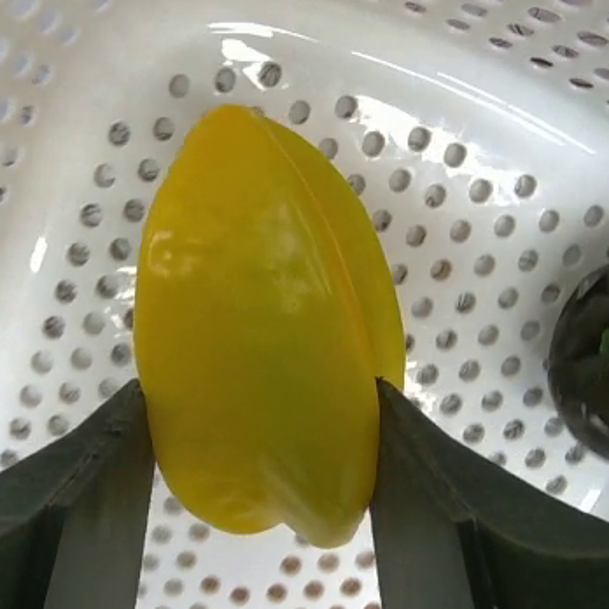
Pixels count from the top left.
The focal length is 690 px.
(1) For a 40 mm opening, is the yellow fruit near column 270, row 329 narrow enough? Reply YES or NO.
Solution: NO
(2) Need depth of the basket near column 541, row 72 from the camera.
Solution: Around 165 mm
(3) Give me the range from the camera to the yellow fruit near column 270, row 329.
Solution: Around 118 mm
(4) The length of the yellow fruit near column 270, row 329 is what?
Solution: Around 79 mm
